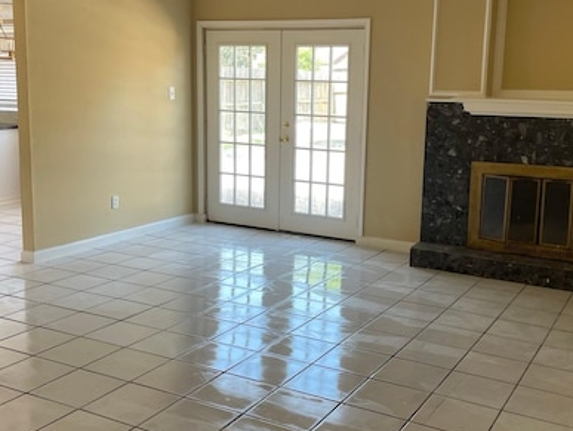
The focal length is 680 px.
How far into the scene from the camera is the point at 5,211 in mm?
7660

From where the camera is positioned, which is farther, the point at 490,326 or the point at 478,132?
the point at 478,132

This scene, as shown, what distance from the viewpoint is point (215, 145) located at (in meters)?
7.09

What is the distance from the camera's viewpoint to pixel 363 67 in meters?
6.10

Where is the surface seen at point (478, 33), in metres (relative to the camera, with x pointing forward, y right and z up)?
(5.26, 1.51, 1.43)

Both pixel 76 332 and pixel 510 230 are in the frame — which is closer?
pixel 76 332

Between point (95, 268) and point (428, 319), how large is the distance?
2.66 meters

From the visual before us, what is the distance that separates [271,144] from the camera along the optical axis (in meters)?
6.74

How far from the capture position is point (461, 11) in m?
5.30

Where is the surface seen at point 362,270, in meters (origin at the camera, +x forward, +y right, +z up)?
(5.52, 0.62, -0.45)

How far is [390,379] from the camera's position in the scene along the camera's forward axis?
345 centimetres

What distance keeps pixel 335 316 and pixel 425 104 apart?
233 cm

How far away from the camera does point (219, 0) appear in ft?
22.1

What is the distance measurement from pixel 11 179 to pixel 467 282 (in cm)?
548

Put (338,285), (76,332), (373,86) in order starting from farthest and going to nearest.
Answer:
(373,86) → (338,285) → (76,332)

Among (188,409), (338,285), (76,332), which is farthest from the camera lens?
(338,285)

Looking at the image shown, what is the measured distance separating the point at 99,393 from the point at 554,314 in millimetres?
2939

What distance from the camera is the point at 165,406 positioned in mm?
3132

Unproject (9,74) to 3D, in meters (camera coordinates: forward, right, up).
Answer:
(8.58, -3.46, 1.76)

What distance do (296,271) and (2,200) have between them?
4259 mm

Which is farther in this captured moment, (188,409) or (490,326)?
(490,326)

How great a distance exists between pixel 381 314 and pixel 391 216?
189cm

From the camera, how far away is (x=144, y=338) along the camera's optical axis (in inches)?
156
